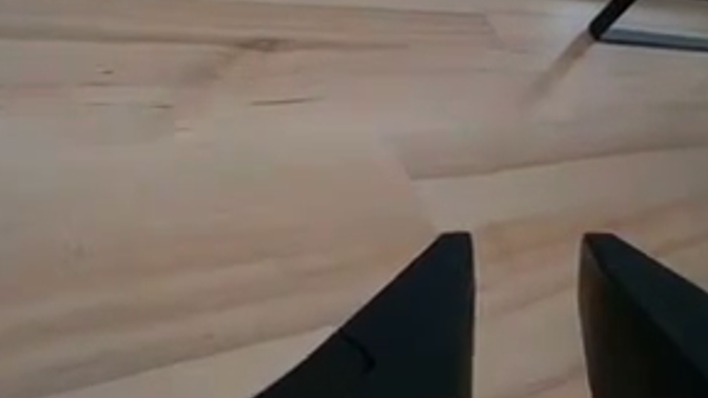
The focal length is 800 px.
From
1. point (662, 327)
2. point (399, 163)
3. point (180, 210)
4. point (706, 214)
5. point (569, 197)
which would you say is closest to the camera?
point (662, 327)

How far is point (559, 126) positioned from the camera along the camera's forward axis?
1.252 feet

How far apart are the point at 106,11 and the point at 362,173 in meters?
0.106

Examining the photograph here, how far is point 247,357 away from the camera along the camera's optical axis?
237mm

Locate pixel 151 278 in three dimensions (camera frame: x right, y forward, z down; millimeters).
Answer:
(-56, 236, 22)

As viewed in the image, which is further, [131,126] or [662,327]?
[131,126]

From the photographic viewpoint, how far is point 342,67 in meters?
0.326

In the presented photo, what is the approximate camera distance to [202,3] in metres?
0.308

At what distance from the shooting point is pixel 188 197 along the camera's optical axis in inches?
10.12

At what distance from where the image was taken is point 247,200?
267mm

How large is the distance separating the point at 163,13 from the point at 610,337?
0.244 meters

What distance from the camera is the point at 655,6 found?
522 mm

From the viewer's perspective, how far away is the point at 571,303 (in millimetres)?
315

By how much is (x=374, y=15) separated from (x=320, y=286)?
0.481 ft

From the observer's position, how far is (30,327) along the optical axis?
0.702 ft

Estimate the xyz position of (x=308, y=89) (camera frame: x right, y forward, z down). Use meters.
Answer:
(-0.017, 0.310, -0.042)

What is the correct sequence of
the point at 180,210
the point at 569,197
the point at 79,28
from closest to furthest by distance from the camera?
the point at 180,210
the point at 79,28
the point at 569,197

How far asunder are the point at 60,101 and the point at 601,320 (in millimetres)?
206

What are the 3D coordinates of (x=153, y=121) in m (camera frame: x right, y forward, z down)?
(-0.064, 0.267, -0.026)

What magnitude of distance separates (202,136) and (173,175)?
0.80 inches

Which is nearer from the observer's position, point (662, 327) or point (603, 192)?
point (662, 327)

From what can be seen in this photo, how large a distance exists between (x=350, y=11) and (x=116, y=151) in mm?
138

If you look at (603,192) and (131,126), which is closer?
(131,126)
